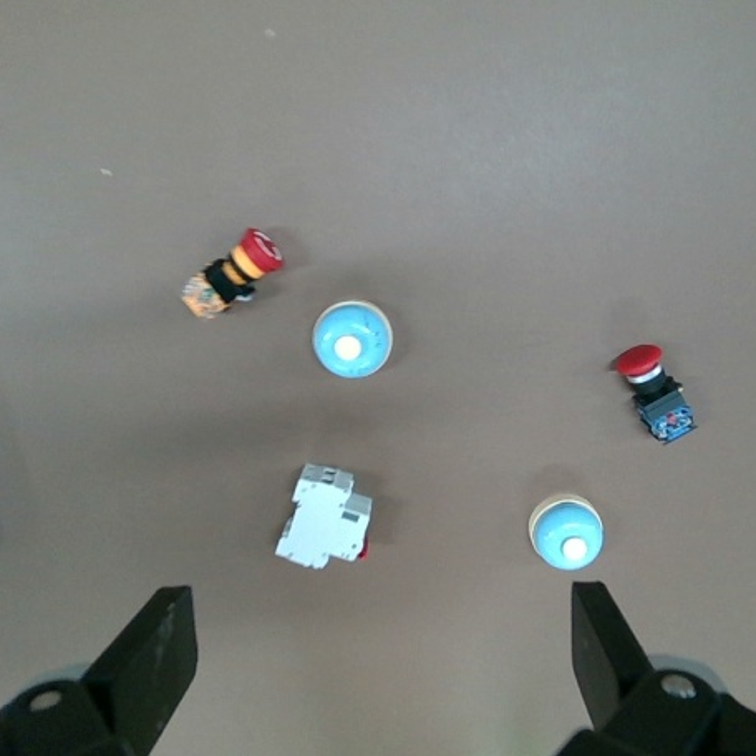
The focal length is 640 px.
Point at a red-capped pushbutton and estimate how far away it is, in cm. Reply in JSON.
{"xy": [257, 244], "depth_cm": 48.7}
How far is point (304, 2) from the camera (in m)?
0.471
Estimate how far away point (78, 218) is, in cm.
50.7
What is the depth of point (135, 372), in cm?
53.7
